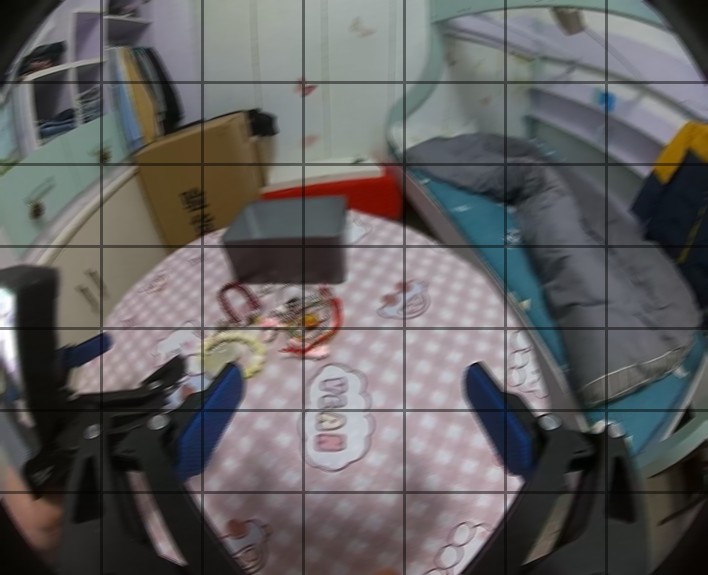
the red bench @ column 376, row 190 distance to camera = 146 centimeters
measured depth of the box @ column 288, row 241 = 28 centimeters
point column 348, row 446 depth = 19 centimeters
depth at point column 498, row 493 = 15 centimeters
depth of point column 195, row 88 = 104 centimeters
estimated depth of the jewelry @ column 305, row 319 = 28 centimeters
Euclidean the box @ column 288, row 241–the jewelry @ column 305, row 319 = 8 centimeters
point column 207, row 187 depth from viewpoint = 91 centimeters
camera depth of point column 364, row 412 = 21 centimeters
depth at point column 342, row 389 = 23 centimeters
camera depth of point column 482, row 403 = 9 centimeters
